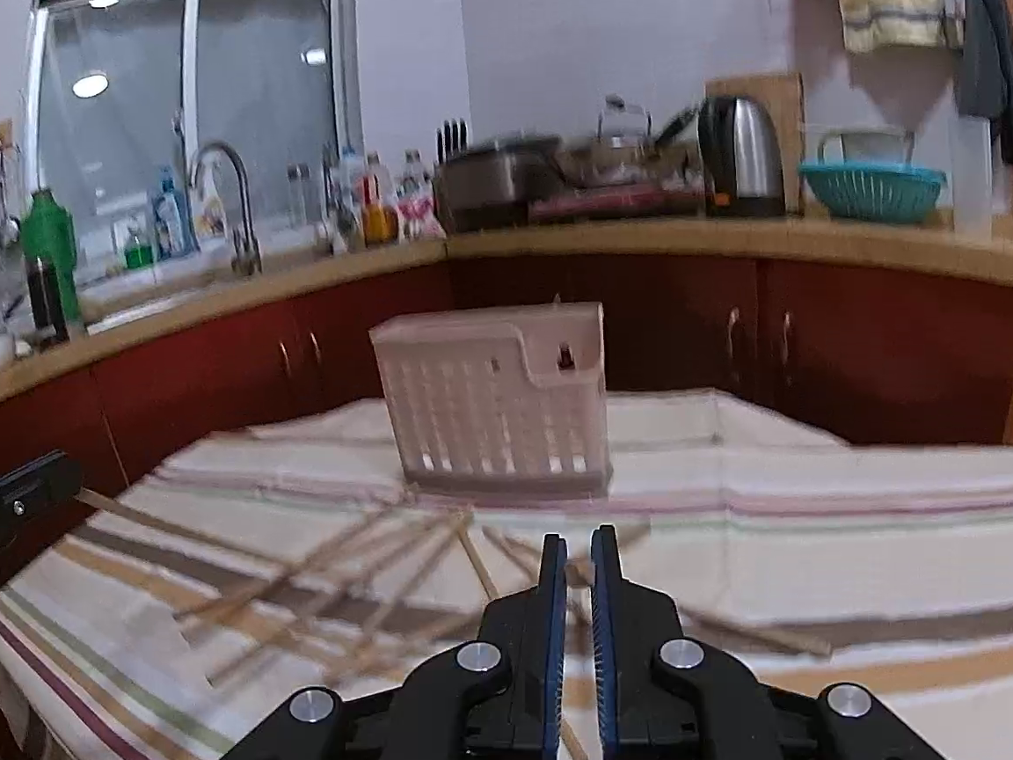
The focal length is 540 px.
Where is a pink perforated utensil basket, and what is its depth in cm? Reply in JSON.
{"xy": [496, 398], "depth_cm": 41.0}
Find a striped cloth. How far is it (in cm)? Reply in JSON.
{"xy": [960, 592], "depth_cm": 26.9}
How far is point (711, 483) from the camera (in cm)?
43.5
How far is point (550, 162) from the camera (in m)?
1.103
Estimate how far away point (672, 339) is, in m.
0.833
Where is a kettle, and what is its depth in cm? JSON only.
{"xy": [740, 151], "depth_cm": 79.4}
